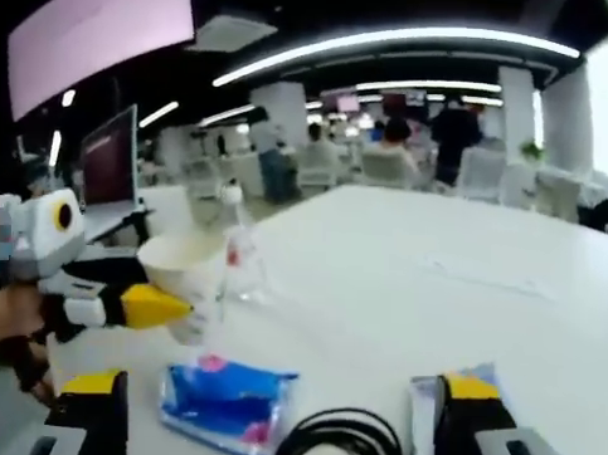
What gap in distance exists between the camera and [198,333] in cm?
18.8

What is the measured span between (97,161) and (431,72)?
5.664m

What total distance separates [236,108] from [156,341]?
5719mm

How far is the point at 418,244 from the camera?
1.824 feet

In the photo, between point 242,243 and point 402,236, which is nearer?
point 242,243

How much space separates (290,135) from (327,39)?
239.6cm

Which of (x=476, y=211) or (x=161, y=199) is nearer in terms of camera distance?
(x=476, y=211)

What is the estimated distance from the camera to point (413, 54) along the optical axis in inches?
157.34

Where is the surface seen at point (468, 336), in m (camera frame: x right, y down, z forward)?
(0.222, 0.134, 0.282)

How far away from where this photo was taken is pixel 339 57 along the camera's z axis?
4514mm

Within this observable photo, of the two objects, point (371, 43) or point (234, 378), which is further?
point (371, 43)

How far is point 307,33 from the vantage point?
3390 mm

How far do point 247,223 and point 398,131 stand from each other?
2.103 m

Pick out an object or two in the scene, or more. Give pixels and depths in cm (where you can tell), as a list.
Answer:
- tabletop (429, 280): 41.7 cm
- blue packet (224, 400): 20.2 cm
- water bottle (241, 255)
- paper cup (178, 268)

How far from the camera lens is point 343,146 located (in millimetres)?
3348

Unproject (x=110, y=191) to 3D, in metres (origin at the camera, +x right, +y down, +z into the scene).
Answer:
(-0.483, -0.108, 0.542)

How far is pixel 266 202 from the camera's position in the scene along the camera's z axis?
13.328 ft

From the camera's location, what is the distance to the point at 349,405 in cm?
21.8
